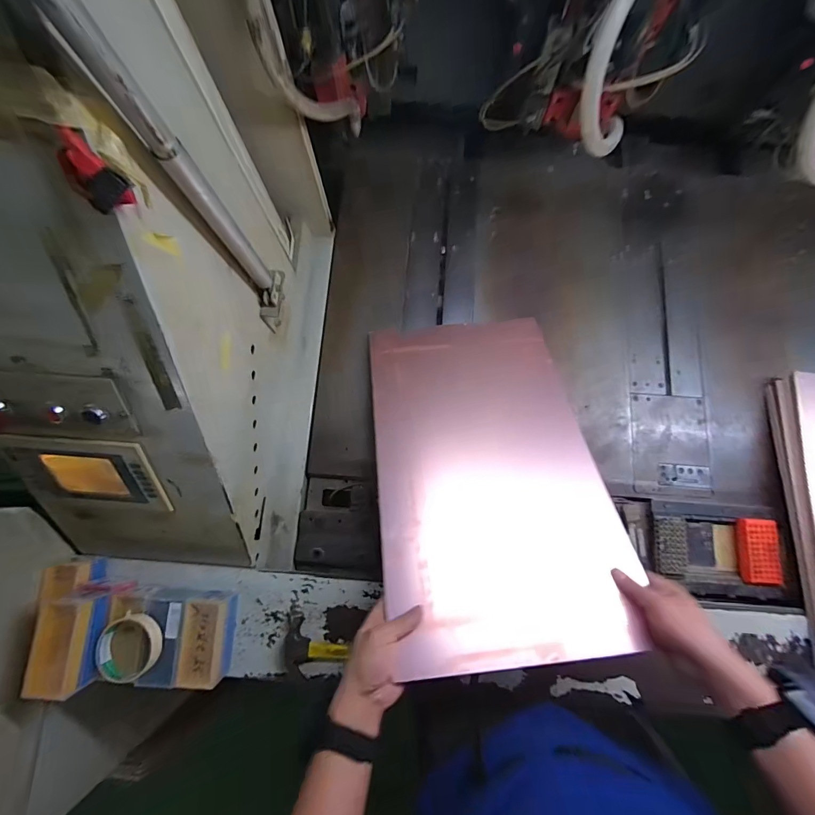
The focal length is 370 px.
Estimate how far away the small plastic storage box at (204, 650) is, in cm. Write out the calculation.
Edges: (204, 599), (197, 690)
Real size ≈ 14.1 cm
Size in pixels = √((204 - 197)² + (690 - 599)²) = 91 px
Depth = focal length × real size / size in pixels = 370 × 14.1 / 91 = 57.3 cm
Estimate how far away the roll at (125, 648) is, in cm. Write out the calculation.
Edges: (129, 613), (129, 684)
Real size ≈ 10.6 cm
Size in pixels = 684 - 613 = 71 px
Depth = focal length × real size / size in pixels = 370 × 10.6 / 71 = 55.2 cm
